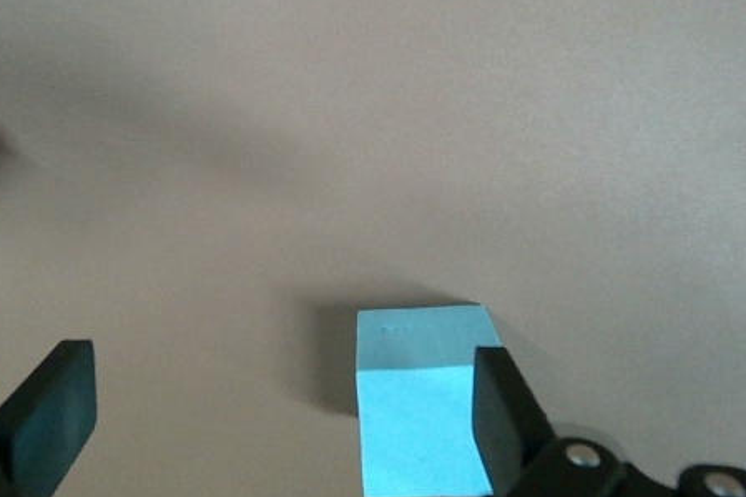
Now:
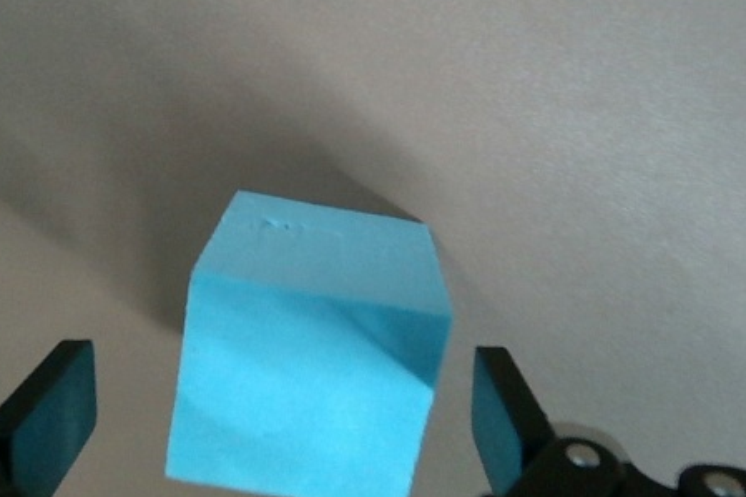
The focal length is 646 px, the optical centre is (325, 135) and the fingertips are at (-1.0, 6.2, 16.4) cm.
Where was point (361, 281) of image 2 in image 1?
[452, 354]
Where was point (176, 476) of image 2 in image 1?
out of view
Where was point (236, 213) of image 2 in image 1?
[364, 327]
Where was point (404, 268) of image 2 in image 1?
[475, 337]
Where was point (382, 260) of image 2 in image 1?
[461, 335]
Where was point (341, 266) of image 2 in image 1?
[437, 346]
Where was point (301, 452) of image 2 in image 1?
[443, 467]
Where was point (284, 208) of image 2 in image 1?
[392, 316]
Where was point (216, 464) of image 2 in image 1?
[394, 485]
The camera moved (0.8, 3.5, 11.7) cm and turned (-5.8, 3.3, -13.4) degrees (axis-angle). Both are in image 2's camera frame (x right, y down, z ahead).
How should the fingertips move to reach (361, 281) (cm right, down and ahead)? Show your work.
Same point in image 1: (452, 354)
Lens distortion: small
Without the rotation = (452, 354) rotated by (5.8, -3.3, 13.4) degrees = (366, 301)
Shift in y = 301 - 281 = 20 px
Pixels from centre = 301 - 135 = 166 px
Depth = (focal length × move down - pixels from centre × move ahead) / shift = (646 × 3.5 - 166 × 11.7) / 20 = (2261 - 1942.2) / 20 = 318.8 / 20 = 15.9 cm
Right of the camera = (x - centre x) × depth / focal length = (361 - 325) × 15.9 / 646 = 0.9 cm
Down from the camera = (y - centre y) × depth / focal length = (281 - 135) × 15.9 / 646 = 3.6 cm
Offset = (right, down, depth) - fingertips = (0.9, 3.6, 15.9) - (-1.0, 6.2, 16.4) = (1.9, -2.6, -0.5) cm
Between the fingers? no
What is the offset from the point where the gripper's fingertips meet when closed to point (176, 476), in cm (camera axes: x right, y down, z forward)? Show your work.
Same point in image 1: out of view, so can't triangulate
Depth ≈ 15.7 cm
Right of the camera = (x - centre x) × depth / focal length = (176 - 325) × 15.7 / 646 = -3.6 cm
Down from the camera = (y - centre y) × depth / focal length = (476 - 135) × 15.7 / 646 = 8.3 cm
Offset = (right, down, depth) - fingertips = (-3.6, 8.3, 15.7) - (-1.0, 6.2, 16.4) = (-2.6, 2.1, -0.7) cm
Between the fingers? no
